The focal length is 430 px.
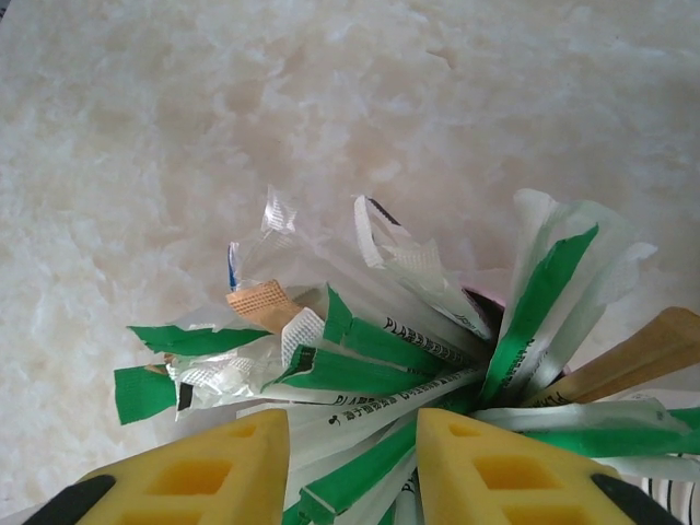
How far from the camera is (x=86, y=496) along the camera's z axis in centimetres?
5.9

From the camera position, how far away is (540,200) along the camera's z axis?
0.327 ft

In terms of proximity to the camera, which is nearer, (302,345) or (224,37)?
(302,345)

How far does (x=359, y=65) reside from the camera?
363 millimetres

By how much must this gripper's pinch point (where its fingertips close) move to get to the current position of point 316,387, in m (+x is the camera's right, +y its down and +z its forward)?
(-0.009, -0.004, 0.019)

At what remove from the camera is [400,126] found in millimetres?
345

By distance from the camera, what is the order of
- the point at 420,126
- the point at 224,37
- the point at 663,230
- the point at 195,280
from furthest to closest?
the point at 224,37, the point at 195,280, the point at 420,126, the point at 663,230

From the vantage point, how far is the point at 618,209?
0.294m

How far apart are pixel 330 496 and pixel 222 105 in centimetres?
36.7

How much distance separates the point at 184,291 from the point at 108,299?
0.265 ft

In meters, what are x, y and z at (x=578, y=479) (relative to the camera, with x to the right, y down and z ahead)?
(0.033, 0.031, 0.062)

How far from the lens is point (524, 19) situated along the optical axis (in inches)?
13.05

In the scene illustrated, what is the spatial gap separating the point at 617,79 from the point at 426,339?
0.880 feet

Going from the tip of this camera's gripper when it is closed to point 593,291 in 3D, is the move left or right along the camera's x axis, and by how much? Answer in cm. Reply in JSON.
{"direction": "right", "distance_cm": 6.1}

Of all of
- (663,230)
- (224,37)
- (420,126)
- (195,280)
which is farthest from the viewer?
(224,37)

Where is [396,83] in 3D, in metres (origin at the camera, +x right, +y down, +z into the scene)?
(0.038, -0.150, 0.351)

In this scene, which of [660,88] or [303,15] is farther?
[303,15]

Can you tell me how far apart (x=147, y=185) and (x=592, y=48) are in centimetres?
38.9

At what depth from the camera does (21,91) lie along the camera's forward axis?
1.530 feet

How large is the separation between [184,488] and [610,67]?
1.215 ft

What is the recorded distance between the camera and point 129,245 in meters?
0.397

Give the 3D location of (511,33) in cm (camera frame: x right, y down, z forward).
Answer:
(12.6, -18.2, 33.2)

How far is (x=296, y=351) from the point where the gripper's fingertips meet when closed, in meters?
0.021

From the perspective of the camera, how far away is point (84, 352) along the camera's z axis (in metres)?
0.392

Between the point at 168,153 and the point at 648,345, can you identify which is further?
the point at 168,153

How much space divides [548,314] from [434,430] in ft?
0.195

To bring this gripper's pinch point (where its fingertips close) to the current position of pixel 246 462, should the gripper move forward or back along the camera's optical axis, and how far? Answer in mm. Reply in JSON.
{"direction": "back", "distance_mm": 25}
